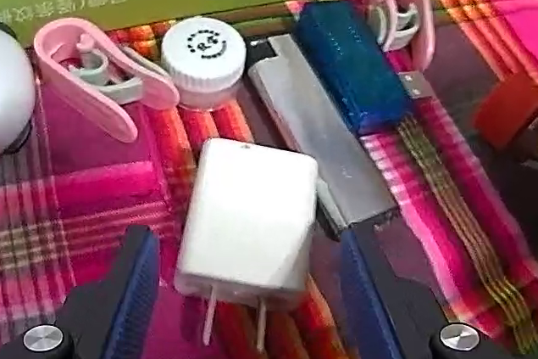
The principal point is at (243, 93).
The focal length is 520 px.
Express the location of the white charger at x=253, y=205 relative to the camera as a 3D vector in cm, with the axes being x right, y down, z forward. (0.2, 2.6, 12.8)
